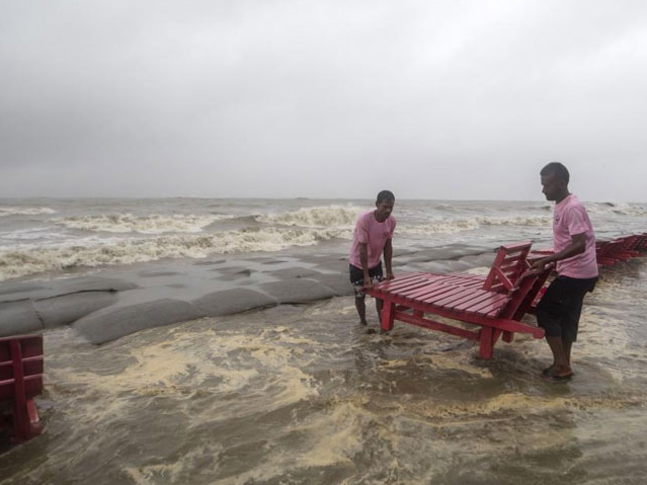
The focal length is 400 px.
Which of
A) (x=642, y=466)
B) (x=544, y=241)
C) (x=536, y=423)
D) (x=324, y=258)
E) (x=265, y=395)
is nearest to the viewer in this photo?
(x=642, y=466)

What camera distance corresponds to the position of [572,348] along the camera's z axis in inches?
176

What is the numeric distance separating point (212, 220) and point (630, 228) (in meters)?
27.3

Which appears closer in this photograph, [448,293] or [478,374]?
[478,374]

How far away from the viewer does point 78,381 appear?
422 cm

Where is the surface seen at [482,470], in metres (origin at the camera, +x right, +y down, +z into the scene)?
(1.01, 1.43, 2.47)

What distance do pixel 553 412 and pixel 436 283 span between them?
241 centimetres

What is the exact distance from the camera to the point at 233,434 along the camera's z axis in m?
3.08

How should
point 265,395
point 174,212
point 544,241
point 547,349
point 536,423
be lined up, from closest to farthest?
point 536,423, point 265,395, point 547,349, point 544,241, point 174,212

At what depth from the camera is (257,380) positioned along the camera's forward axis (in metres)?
4.06

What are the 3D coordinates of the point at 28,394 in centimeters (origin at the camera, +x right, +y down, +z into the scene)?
(-214, 111, 323)

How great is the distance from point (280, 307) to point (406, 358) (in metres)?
2.84

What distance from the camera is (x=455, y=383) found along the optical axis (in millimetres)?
3760

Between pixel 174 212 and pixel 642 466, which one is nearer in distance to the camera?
pixel 642 466

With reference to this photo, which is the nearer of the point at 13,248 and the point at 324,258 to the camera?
the point at 324,258

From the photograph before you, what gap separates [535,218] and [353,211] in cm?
1818

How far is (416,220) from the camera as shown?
3071 cm

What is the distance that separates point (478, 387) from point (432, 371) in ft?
1.72

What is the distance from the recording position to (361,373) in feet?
13.4

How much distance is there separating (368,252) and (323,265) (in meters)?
4.28

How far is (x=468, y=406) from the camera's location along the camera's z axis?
10.8ft

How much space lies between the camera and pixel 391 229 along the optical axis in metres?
5.38

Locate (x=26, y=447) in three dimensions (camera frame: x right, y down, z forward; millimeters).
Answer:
(-2068, 1443, 3111)
